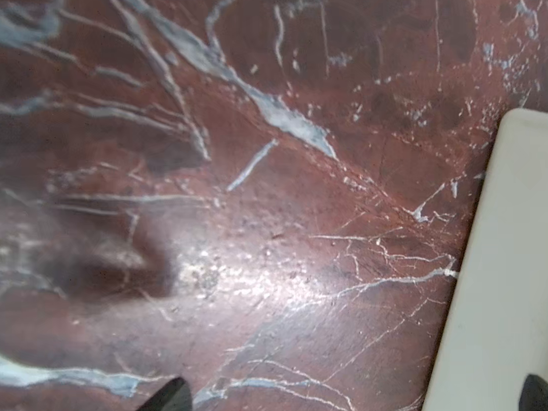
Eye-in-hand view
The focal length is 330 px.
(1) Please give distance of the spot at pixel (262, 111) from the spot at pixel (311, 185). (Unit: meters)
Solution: 0.031 m
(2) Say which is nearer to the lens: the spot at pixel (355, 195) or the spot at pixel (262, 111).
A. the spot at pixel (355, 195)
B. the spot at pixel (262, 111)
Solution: B. the spot at pixel (262, 111)
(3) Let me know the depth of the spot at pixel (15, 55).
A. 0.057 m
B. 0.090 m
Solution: B. 0.090 m
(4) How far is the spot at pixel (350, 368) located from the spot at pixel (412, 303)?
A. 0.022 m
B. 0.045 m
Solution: B. 0.045 m
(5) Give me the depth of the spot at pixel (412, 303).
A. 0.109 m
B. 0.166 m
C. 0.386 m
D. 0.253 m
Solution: B. 0.166 m
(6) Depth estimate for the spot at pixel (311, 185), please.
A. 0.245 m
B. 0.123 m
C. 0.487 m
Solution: B. 0.123 m
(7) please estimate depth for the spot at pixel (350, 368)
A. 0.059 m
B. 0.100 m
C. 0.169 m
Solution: C. 0.169 m
